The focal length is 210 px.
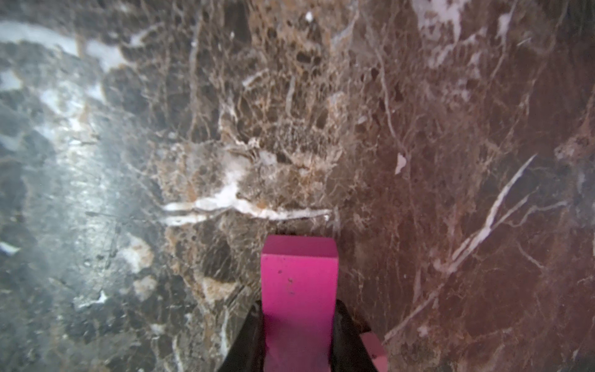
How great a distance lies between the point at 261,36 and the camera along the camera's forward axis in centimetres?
7.8

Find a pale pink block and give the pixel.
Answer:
(373, 351)

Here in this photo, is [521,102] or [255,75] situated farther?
[521,102]

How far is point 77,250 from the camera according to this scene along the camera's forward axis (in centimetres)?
8.0

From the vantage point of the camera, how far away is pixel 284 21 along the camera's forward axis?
7.8 centimetres

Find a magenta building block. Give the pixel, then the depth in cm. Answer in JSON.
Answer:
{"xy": [299, 283], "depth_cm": 8.1}

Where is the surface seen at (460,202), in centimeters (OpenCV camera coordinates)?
(9.1, 0.6, 11.4)

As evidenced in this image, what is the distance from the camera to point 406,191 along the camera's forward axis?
4.15 inches

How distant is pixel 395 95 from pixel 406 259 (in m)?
0.08

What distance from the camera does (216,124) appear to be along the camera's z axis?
8.1 cm

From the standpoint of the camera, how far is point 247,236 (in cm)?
9.3

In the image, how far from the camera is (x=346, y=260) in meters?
0.11

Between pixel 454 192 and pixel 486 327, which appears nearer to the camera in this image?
pixel 454 192

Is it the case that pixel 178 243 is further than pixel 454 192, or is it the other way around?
pixel 454 192

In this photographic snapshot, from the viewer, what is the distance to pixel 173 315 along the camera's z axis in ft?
0.31

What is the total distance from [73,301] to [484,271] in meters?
0.21

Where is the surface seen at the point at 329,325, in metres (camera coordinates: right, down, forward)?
(0.014, 0.051, 0.086)

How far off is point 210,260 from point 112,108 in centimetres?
6.4

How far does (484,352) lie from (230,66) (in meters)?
0.23
